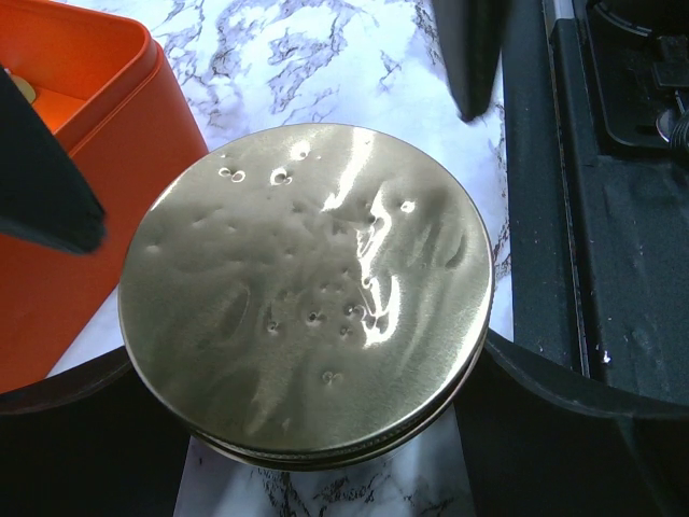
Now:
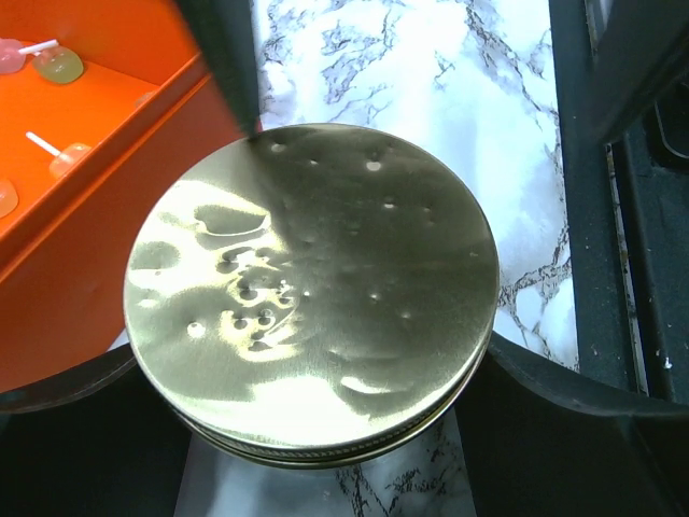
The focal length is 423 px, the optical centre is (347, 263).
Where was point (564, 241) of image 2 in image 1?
[505, 238]
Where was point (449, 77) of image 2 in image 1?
[395, 77]
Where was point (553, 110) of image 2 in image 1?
[499, 104]
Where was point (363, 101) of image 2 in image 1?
[307, 109]
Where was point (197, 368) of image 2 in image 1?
moved
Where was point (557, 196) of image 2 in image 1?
[499, 192]
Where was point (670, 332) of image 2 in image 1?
[610, 325]
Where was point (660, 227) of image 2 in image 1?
[604, 217]
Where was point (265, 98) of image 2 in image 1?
[211, 112]
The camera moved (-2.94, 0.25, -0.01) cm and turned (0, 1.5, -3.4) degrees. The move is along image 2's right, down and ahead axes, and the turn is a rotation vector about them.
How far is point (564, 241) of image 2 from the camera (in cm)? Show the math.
Match in image 1: (505, 238)
Lens distortion: small
Corrected for the turn = (505, 238) rotated by (0, -1.5, 3.4) degrees = (494, 247)
Shift in x = 494 - 564 = -70 px
Pixels from centre = 494 - 347 = 147 px
Depth = (focal length × move right - pixels from centre × move ahead) / shift = (423 × (-2.94) - 147 × (-0.01)) / (-70) = (-1243.62 - (-1.47)) / (-70) = -1242.15 / (-70) = 17.7 cm
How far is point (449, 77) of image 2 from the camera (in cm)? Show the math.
Match in image 1: (395, 77)
Lens distortion: small
Corrected for the turn = (395, 77) rotated by (0, -1.5, 3.4) degrees = (395, 80)
Shift in x = 395 - 449 = -54 px
Pixels from centre = 395 - 347 = 48 px
Depth = (focal length × move right - pixels from centre × move ahead) / shift = (423 × (-2.94) - 48 × (-0.01)) / (-54) = (-1243.62 - (-0.48)) / (-54) = -1243.14 / (-54) = 23.0 cm
